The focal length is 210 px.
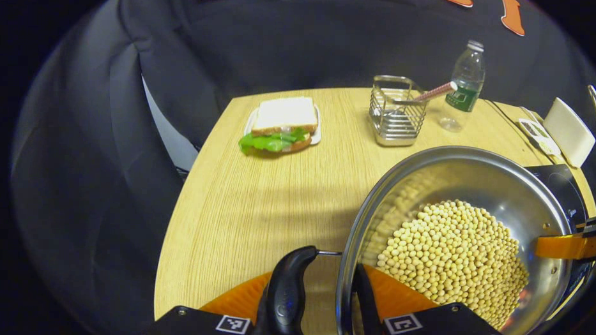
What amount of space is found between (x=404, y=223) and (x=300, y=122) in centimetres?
20.0

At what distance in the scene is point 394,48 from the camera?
39.9cm

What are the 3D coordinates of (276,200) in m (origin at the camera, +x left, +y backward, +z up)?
(0.027, -0.258, -0.048)

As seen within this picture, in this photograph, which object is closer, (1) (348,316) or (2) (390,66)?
(1) (348,316)

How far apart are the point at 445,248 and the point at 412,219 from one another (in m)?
0.054

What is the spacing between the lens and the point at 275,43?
0.429 meters

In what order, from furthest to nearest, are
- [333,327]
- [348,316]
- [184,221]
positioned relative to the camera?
[184,221] > [333,327] > [348,316]

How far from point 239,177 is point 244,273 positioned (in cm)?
15.9

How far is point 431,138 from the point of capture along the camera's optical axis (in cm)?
29.7

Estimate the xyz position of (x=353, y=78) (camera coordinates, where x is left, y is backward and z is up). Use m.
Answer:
(-0.146, -0.495, 0.277)

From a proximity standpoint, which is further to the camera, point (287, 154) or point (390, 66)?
point (390, 66)

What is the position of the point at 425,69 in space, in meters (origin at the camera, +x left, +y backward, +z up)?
(-0.345, -0.425, 0.317)

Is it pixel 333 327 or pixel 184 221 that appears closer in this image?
pixel 333 327

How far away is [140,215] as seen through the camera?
47.2 centimetres

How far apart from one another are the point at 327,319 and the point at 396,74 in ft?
1.987

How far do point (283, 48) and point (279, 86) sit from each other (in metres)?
0.131

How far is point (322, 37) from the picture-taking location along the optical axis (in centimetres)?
40.4

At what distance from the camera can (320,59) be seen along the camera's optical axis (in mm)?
459

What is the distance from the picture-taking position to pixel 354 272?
0.371 feet

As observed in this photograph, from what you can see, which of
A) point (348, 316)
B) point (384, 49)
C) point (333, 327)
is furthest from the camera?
point (384, 49)

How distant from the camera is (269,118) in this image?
11.81 inches

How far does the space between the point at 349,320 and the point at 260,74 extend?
1.957 feet

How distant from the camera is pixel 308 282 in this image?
6.99 inches
